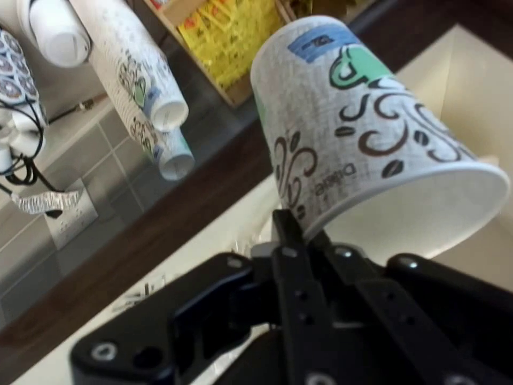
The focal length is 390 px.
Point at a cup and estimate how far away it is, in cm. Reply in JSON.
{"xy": [357, 117], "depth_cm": 14.9}
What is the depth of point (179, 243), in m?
0.371
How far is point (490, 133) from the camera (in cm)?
37.5
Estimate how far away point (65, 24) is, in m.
0.688
